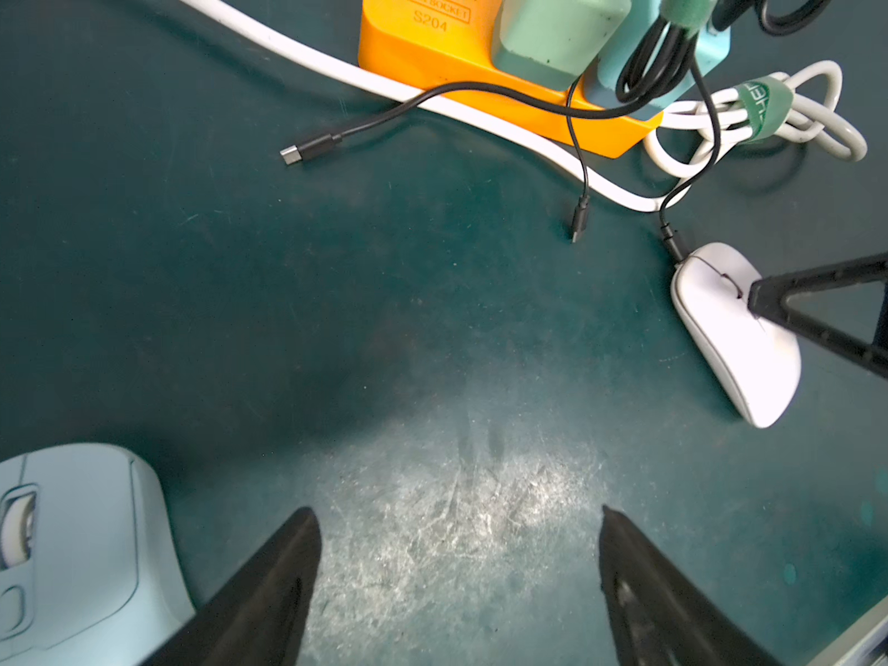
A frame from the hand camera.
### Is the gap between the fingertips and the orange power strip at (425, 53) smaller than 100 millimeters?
no

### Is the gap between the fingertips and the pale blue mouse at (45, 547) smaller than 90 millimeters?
no

